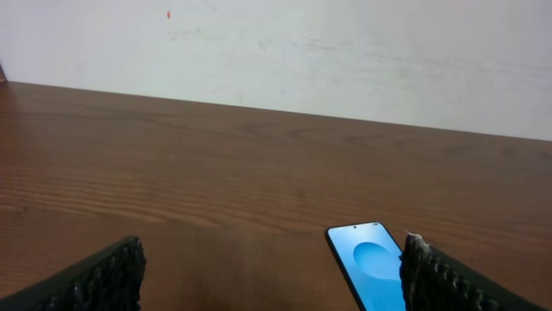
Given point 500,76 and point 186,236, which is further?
point 500,76

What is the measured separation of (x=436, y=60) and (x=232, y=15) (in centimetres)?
41.3

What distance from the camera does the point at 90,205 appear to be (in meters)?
0.32

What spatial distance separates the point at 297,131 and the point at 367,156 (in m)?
0.14

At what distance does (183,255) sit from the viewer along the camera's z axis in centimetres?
27.9

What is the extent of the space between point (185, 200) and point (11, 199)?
190mm

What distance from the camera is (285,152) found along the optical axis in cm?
46.9

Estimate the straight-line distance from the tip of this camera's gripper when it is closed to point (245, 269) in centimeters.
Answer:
19.6

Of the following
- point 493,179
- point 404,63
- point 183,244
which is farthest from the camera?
point 404,63

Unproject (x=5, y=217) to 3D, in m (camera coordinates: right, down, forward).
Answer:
(-0.288, 0.064, 0.293)

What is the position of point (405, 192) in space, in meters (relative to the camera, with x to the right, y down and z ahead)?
(0.188, 0.053, 0.412)

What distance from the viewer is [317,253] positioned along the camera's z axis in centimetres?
30.0

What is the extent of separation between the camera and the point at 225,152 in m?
0.45

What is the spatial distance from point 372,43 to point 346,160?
0.815 ft

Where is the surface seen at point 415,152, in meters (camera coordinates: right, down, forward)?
(0.257, -0.007, 0.524)

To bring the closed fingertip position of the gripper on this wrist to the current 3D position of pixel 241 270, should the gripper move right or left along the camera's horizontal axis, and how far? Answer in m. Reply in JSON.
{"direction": "left", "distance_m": 0.035}

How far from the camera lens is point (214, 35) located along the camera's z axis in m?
0.54

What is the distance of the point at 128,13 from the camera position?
0.52 metres

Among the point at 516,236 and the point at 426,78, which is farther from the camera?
the point at 426,78

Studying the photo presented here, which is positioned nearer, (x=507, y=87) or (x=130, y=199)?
(x=130, y=199)

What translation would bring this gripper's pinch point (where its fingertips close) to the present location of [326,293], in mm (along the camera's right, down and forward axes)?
(46, 95, 167)

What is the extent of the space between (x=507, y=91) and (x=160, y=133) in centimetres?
70.7

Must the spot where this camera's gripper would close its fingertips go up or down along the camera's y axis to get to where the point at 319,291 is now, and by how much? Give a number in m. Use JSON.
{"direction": "down", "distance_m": 0.094}

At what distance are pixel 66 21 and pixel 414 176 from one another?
690mm

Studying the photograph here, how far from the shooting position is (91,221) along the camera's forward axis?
30.0 centimetres

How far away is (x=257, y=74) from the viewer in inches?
22.67

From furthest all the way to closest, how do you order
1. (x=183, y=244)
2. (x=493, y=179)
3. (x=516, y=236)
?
(x=493, y=179) > (x=516, y=236) > (x=183, y=244)
